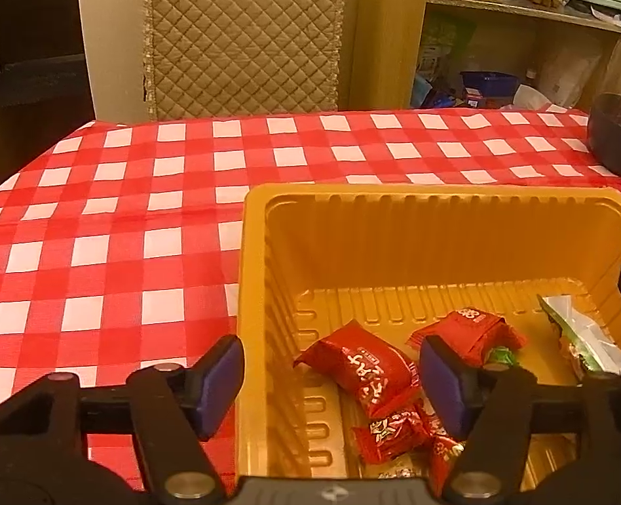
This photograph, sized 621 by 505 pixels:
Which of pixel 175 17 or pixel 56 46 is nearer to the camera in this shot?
pixel 175 17

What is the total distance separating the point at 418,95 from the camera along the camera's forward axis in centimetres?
101.8

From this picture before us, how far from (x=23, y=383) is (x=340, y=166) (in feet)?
1.031

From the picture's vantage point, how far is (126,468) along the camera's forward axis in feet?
0.720

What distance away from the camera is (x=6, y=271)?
313mm

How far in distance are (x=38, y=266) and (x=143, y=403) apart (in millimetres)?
288

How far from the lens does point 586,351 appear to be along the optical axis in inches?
10.12

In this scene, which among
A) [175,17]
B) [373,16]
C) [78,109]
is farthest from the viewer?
[78,109]

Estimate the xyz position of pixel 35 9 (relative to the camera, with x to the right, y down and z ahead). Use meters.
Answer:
(-1.653, -1.401, 2.299)

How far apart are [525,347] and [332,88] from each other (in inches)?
35.08

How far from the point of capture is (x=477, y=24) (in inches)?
48.66

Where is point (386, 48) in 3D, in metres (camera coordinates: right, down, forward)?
(0.167, -0.456, 1.018)

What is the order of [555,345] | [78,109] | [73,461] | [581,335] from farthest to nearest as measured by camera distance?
[78,109] > [555,345] > [581,335] > [73,461]

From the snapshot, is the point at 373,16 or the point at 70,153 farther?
the point at 373,16

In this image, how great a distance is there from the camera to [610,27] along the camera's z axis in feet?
2.945

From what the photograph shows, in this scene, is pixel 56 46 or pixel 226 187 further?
pixel 56 46

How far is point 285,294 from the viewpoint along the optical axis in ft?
0.936

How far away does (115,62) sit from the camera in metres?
1.166

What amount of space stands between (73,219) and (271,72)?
762 mm

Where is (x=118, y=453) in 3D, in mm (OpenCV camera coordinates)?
(-100, 105, 225)

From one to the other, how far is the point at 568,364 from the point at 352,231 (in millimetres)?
165

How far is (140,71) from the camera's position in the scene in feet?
3.910

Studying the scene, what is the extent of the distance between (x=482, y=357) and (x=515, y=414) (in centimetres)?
18.6
